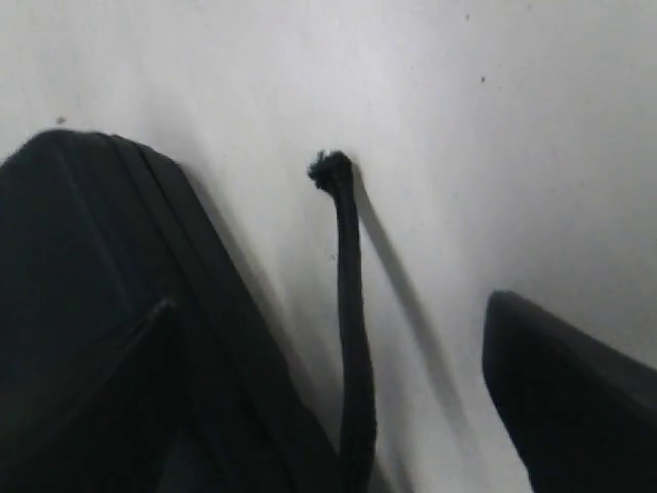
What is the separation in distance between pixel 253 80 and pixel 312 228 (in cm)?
5.9

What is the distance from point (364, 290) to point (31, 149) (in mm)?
112

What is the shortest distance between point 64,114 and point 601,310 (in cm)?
21.5

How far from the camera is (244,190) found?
0.183 meters

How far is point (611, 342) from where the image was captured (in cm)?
13.9

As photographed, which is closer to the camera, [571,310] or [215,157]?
[571,310]

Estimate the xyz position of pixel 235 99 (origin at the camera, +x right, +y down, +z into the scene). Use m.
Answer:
(-0.033, -0.046, 0.186)

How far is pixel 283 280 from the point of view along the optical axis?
0.175 metres

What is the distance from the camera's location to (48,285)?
0.491 ft

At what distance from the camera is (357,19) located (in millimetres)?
170

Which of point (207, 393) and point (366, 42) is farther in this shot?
point (366, 42)

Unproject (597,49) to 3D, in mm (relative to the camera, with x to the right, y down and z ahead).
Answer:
(75, -48, 142)

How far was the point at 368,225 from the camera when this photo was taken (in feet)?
0.542

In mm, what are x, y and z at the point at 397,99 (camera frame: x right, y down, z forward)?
(23, -40, 163)

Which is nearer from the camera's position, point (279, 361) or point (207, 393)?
point (207, 393)

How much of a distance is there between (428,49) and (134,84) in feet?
0.387

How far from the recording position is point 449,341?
15.4 cm

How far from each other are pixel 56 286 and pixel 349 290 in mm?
86

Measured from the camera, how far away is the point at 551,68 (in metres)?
0.146

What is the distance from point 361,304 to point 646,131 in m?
0.093

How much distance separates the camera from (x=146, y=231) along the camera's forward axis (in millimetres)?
149
